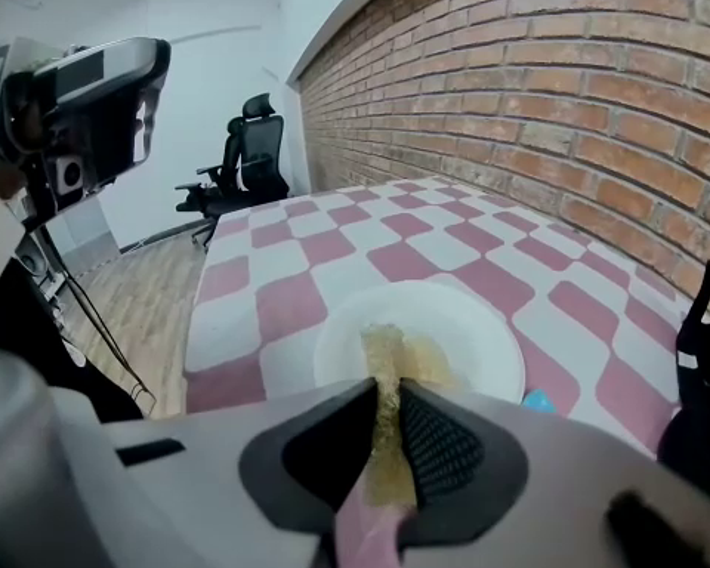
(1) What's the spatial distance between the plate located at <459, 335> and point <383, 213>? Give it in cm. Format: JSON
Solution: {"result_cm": 28.5}
